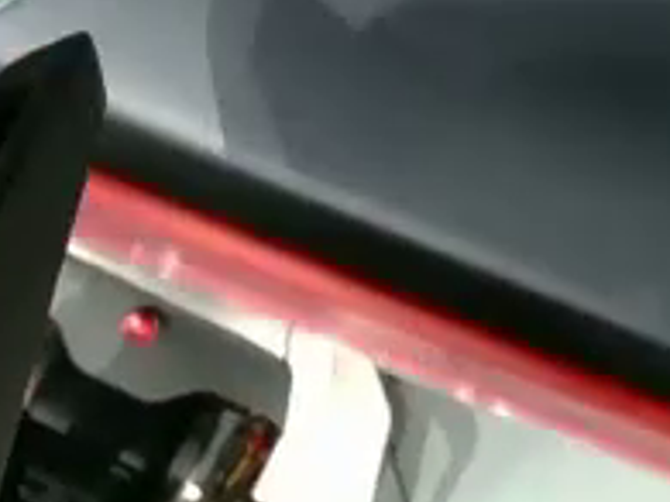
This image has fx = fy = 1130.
- Is the point at (49, 455) nearer the camera than the point at (465, 139), or is it the reverse?
- The point at (465, 139)
- Is the point at (36, 142) nearer the camera than the point at (537, 135), or is it the reverse?
- The point at (36, 142)
- Estimate the camera's range to the point at (668, 304). (Unit: centimeters)
- 16.4 centimeters
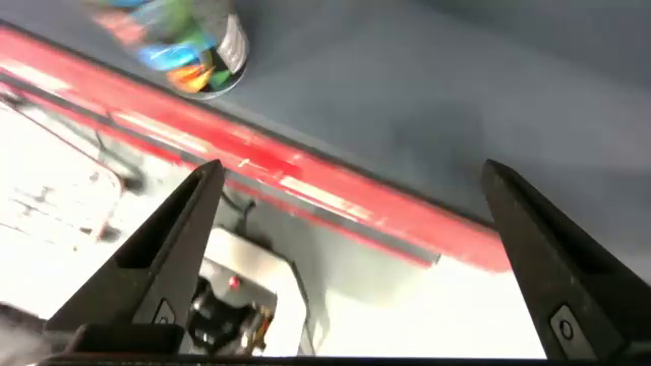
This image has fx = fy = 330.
- Is the point at (470, 23) nearer the camera than the point at (132, 214), or is it the reverse?
- The point at (470, 23)
- Estimate the camera's range to the point at (395, 23). (Unit: centimeters)
- 27.1 centimeters
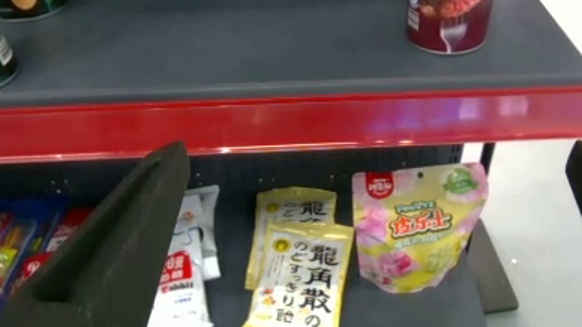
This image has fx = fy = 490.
- Is the point at (486, 117) nearer the camera than the point at (429, 252), or is it the reverse?
- The point at (486, 117)
- Estimate the camera's range to the point at (185, 267). (Unit: centimeters)
- 72.9 centimeters
